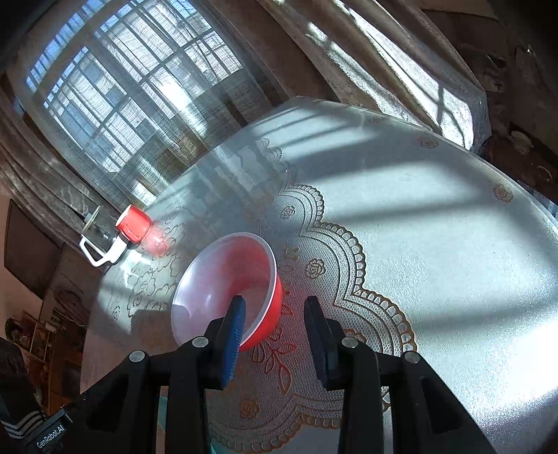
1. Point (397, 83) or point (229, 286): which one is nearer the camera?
point (229, 286)
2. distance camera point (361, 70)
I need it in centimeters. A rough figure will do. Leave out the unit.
49
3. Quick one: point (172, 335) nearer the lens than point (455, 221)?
No
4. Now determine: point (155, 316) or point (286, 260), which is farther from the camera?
point (155, 316)
